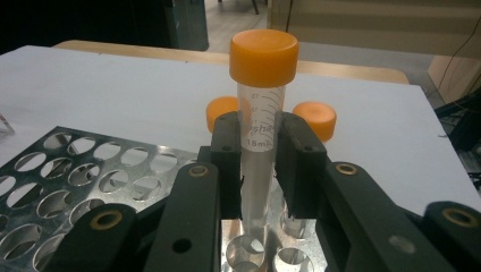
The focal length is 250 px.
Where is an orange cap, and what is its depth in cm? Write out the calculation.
Position in the image: (318, 113)
Opposite edges: (304, 102), (332, 130)
Size in the image = sqrt((332 - 304)^2 + (130 - 102)^2) = 40 px
True size ≈ 2.0 cm
Distance from the camera = focal length * true size / size in the image = 250 * 2.0 / 40 = 12.5 cm
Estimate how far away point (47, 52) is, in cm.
52.1
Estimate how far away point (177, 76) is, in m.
0.426
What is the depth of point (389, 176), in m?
0.251
